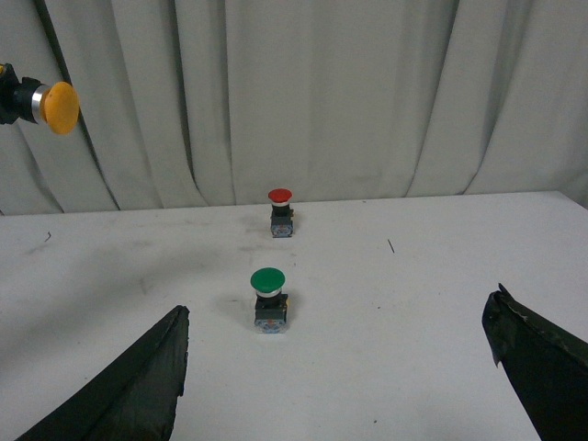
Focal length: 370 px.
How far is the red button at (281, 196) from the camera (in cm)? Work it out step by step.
True size ≈ 3.7 cm
Edge pixels: (268, 196), (291, 196)
Apparent size = 291 − 268 = 23 px
Depth = focal length × true size ÷ apparent size = 370 × 3.7 ÷ 23 = 59.5 cm
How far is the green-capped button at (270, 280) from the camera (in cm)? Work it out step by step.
True size ≈ 3.6 cm
Edge pixels: (251, 280), (284, 280)
Apparent size = 284 − 251 = 33 px
Depth = focal length × true size ÷ apparent size = 370 × 3.6 ÷ 33 = 40.4 cm
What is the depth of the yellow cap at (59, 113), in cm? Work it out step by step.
True size ≈ 4.1 cm
Edge pixels: (59, 82), (59, 133)
Apparent size = 133 − 82 = 51 px
Depth = focal length × true size ÷ apparent size = 370 × 4.1 ÷ 51 = 29.7 cm
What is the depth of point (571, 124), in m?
0.643
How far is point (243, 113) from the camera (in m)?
0.595
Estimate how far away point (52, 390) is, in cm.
37.8
